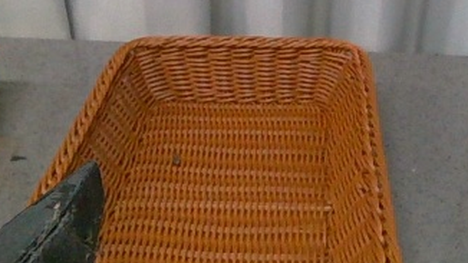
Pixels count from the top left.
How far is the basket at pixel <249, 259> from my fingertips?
Looks like 33 centimeters.
